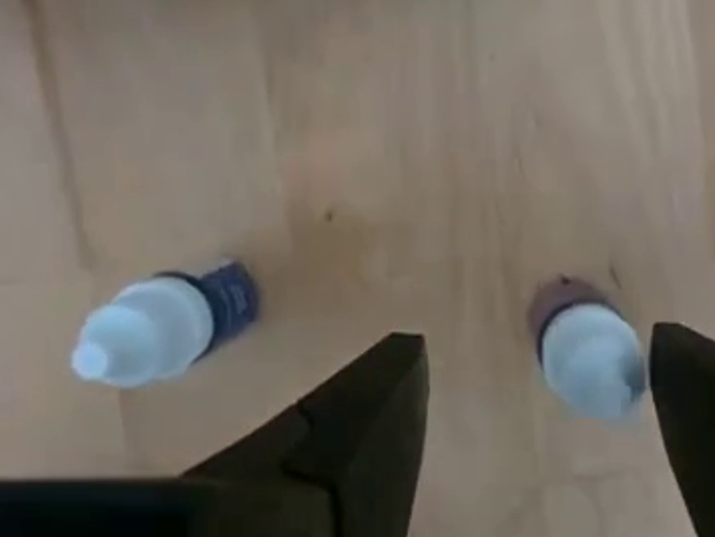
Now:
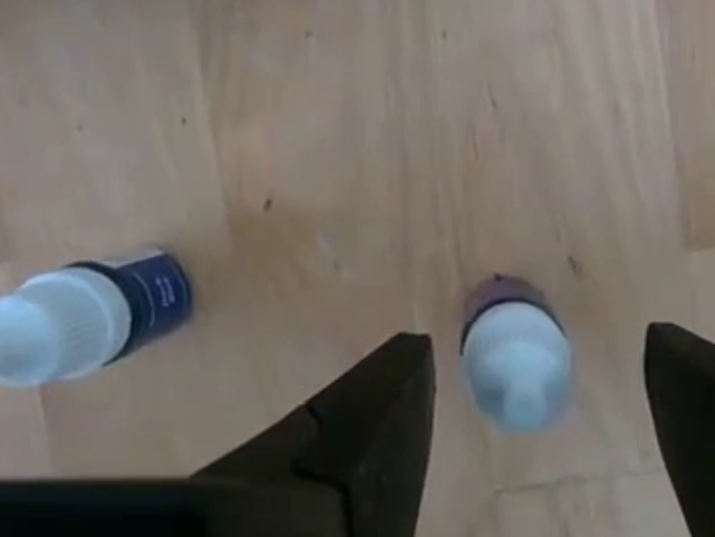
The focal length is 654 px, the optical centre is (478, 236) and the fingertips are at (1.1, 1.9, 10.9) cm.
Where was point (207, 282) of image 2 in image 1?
[272, 287]
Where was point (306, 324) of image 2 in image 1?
[364, 327]
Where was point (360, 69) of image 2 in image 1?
[414, 90]
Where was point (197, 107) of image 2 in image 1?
[264, 127]
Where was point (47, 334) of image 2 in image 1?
[150, 339]
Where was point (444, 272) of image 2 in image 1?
[492, 278]
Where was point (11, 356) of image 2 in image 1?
[123, 359]
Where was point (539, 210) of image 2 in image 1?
[579, 220]
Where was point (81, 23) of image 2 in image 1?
[160, 47]
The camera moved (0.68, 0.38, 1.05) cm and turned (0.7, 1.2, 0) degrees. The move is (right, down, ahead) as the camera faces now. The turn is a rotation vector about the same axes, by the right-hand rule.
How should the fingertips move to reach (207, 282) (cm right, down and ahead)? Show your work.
Match in image 1: (272, 287)
Lens distortion: small
Corrected for the turn = (272, 287) rotated by (-0.7, -1.2, 0) degrees = (257, 295)
Shift in x = 257 − 207 = 50 px
Pixels from centre = 257 − 478 = -221 px
Depth = (focal length × move right − pixels from centre × move ahead) / shift = (654 × 0.68 − (-221) × 1.05) / 50 = (444.72 − (-232.05)) / 50 = 676.77 / 50 = 13.5 cm
Right of the camera = (x − centre x) × depth / focal length = (207 − 478) × 13.5 / 654 = -5.6 cm
Down from the camera = (y − centre y) × depth / focal length = (282 − 236) × 13.5 / 654 = 0.9 cm
Offset = (right, down, depth) − fingertips = (-5.6, 0.9, 13.5) − (1.1, 1.9, 10.9) = (-6.7, -1.0, 2.6) cm
Between the fingers? no
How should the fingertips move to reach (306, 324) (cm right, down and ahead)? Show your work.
Match in image 1: (364, 327)
Lens distortion: small
Corrected for the turn = (364, 327) rotated by (-0.7, -1.2, 0) degrees = (350, 336)
Shift in x = 350 − 306 = 44 px
Pixels from centre = 350 − 478 = -128 px
Depth = (focal length × move right − pixels from centre × move ahead) / shift = (654 × 0.68 − (-128) × 1.05) / 44 = (444.72 − (-134.4)) / 44 = 579.12 / 44 = 13.2 cm
Right of the camera = (x − centre x) × depth / focal length = (306 − 478) × 13.2 / 654 = -3.5 cm
Down from the camera = (y − centre y) × depth / focal length = (324 − 236) × 13.2 / 654 = 1.8 cm
Offset = (right, down, depth) − fingertips = (-3.5, 1.8, 13.2) − (1.1, 1.9, 10.9) = (-4.6, -0.1, 2.3) cm
Between the fingers? no
